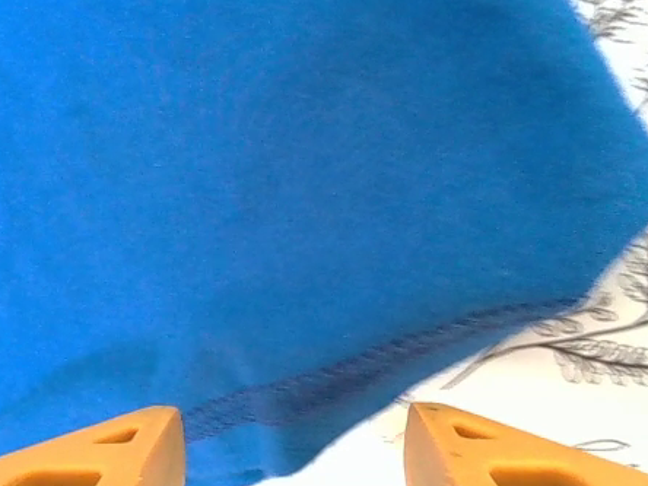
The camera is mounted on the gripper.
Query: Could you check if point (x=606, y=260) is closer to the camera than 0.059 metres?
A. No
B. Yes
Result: A
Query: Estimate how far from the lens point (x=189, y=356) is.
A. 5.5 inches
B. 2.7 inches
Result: A
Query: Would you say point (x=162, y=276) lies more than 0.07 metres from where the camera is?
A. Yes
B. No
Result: A
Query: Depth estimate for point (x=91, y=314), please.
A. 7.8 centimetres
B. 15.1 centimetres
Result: B
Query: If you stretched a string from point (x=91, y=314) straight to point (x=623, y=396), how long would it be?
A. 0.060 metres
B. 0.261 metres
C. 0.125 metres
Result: C
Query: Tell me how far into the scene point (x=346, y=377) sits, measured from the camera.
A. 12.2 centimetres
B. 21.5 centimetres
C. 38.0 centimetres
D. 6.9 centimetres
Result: A
